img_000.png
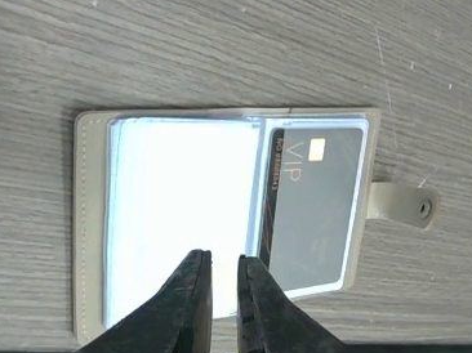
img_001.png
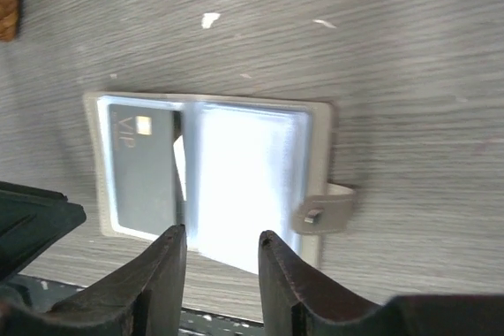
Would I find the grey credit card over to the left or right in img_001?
Left
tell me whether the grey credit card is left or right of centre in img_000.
Right
